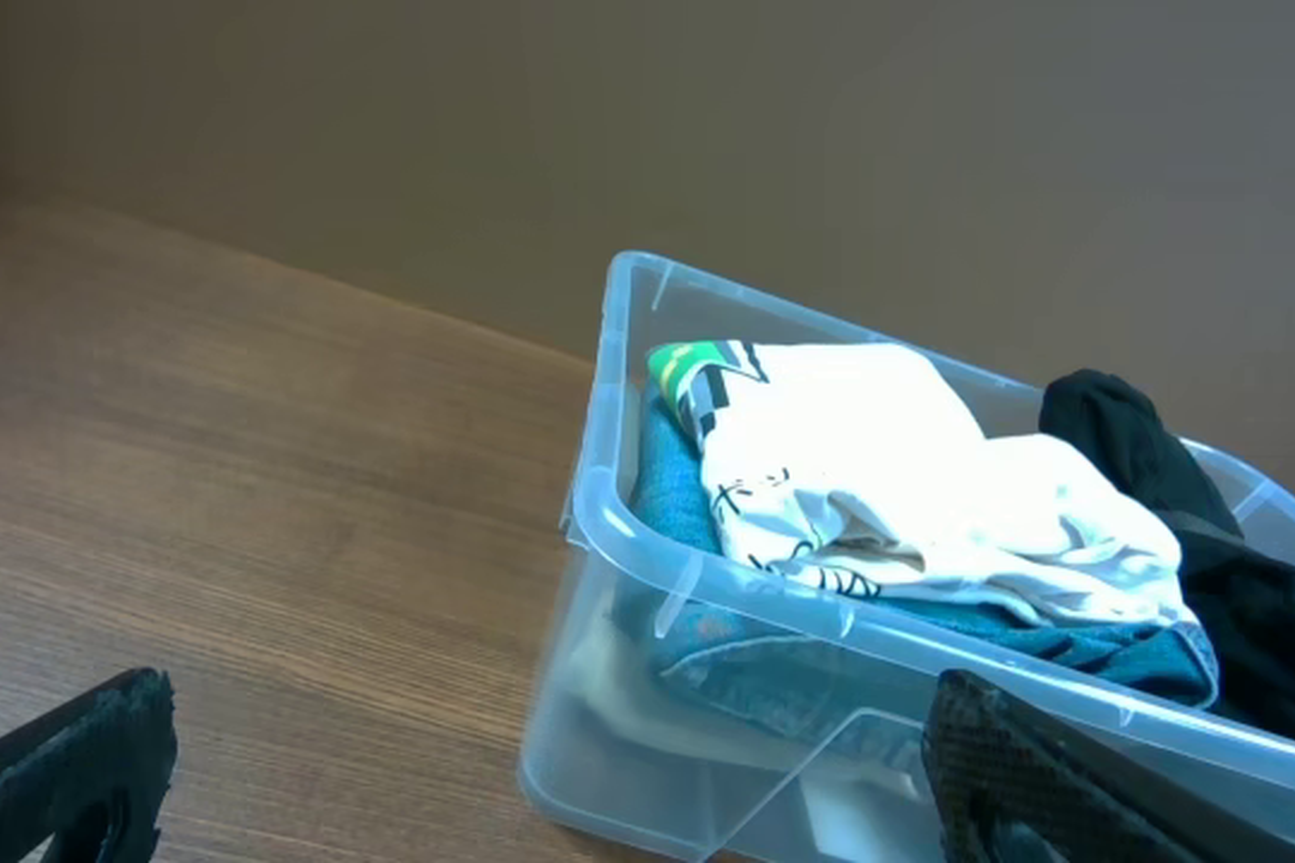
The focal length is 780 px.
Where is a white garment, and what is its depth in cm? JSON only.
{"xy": [871, 499], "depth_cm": 24.0}
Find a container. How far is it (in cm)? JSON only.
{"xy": [646, 770], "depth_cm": 25.3}
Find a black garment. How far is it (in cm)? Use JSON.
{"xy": [1250, 595], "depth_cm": 30.8}
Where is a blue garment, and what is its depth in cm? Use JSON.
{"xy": [737, 662], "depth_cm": 21.7}
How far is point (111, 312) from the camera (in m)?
0.477
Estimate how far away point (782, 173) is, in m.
0.548
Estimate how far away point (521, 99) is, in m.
0.539
